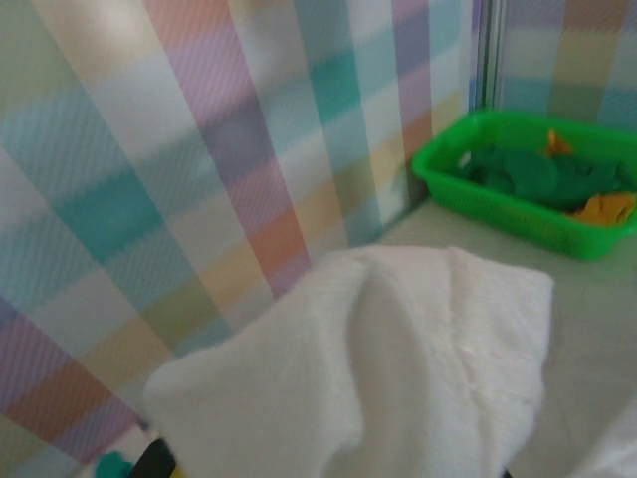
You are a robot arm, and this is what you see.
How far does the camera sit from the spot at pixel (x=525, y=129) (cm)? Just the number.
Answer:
77.0
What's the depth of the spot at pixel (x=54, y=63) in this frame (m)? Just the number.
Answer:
0.346
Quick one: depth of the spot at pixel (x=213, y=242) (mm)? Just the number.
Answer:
532
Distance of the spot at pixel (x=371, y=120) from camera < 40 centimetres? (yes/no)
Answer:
no
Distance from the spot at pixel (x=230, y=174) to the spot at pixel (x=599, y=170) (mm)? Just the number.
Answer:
602
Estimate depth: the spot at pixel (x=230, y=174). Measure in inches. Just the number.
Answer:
20.0
